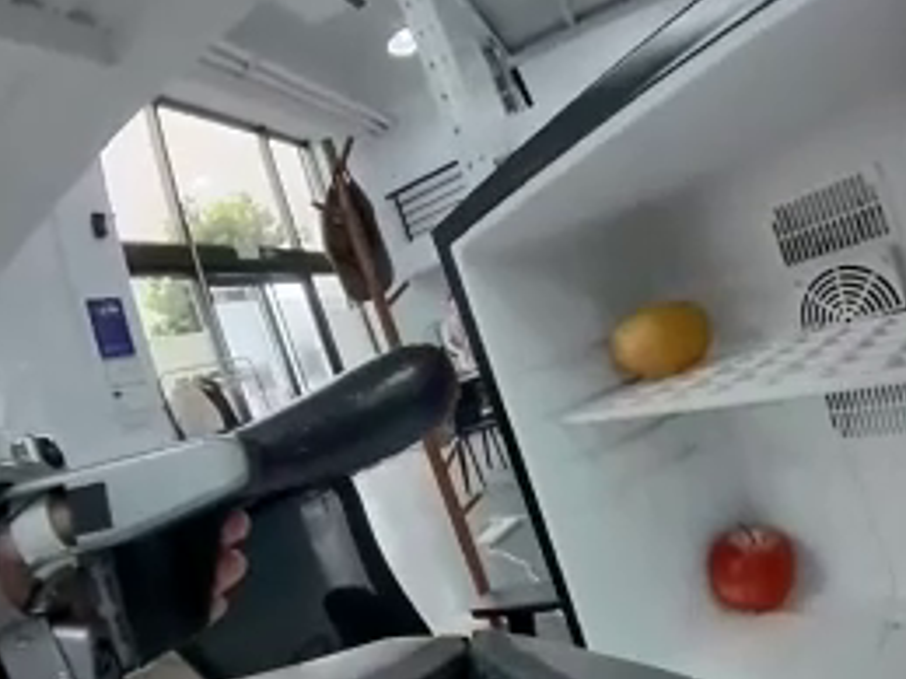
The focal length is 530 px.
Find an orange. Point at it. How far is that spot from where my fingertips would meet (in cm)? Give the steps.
Where the fingertips would meet: at (439, 619), depth ≈ 10.7 cm
Orange: at (662, 341), depth ≈ 39.8 cm
Ahead = object depth - fingertip depth = 39.8 - 10.7 = 29.1 cm
Right of the fingertips ≈ 15.6 cm
Down from the fingertips ≈ -7.6 cm
Total distance = √(ahead² + right² + down²) = √(29.1² + 15.6² + (-7.6)²) = 33.9 cm
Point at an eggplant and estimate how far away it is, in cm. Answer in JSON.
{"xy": [313, 432], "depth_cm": 21.4}
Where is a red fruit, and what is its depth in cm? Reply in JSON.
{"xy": [750, 572], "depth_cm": 42.5}
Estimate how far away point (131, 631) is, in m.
0.217
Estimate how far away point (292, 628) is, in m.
0.880
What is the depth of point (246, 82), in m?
4.737
